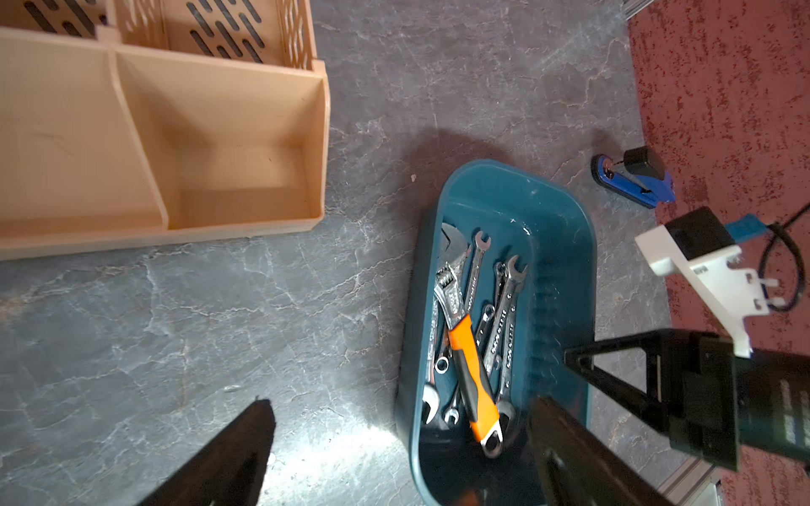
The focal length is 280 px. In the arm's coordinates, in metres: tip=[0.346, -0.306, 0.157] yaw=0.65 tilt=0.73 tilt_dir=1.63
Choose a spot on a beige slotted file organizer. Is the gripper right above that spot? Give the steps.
Beige slotted file organizer: pixel (164, 104)
Going straight down, the gripper lands at: (320, 341)
Gap right in the image ≈ -0.091 m
Gap up in the image ≈ 0.125 m
Image right, in the arm's axes = (cos(yaw), sin(yaw)) = (cos(0.65), sin(0.65)) = (0.796, 0.605)
Image up, in the arm's axes = (-sin(yaw), cos(yaw)) = (-0.605, 0.796)
Move = gap right × image right + gap up × image up = -0.091 × (0.796, 0.605) + 0.125 × (-0.605, 0.796) = (-0.148, 0.044) m
Target = tip + move = (0.346, -0.306) + (-0.148, 0.044) = (0.198, -0.262) m
Distance to move = √((-0.148)² + 0.044²) = 0.154 m
Lined up (within 0.02 m)? 0.154 ≥ 0.02, so no
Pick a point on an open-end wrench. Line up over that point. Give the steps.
Open-end wrench: pixel (516, 276)
Going straight down, the gripper lands at: (320, 341)
Gap right in the image ≈ 0.200 m
Gap up in the image ≈ 0.049 m
Image right, in the arm's axes = (cos(yaw), sin(yaw)) = (cos(0.65), sin(0.65)) = (0.796, 0.605)
Image up, in the arm's axes = (-sin(yaw), cos(yaw)) = (-0.605, 0.796)
Move = gap right × image right + gap up × image up = 0.200 × (0.796, 0.605) + 0.049 × (-0.605, 0.796) = (0.130, 0.160) m
Target = tip + move = (0.346, -0.306) + (0.130, 0.160) = (0.476, -0.146) m
Distance to move = √(0.130² + 0.160²) = 0.206 m
Already lined up (within 0.02 m)? 0.206 ≥ 0.02, so no
